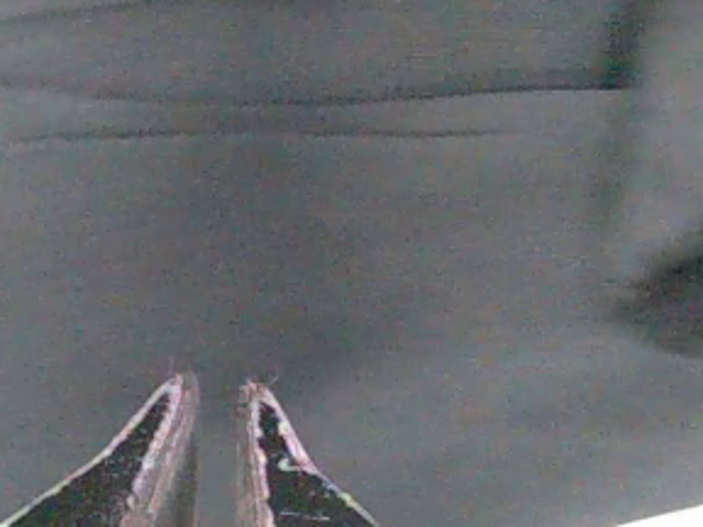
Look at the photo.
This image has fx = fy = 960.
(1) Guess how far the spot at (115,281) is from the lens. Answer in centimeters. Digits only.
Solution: 16.6
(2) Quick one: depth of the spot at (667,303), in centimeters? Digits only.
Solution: 21.8
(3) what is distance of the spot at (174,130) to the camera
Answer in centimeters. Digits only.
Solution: 16.1
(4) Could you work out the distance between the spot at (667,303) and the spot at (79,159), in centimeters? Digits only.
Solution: 13.3
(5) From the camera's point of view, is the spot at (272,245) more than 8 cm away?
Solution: Yes
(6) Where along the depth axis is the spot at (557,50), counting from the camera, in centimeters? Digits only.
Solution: 18.5
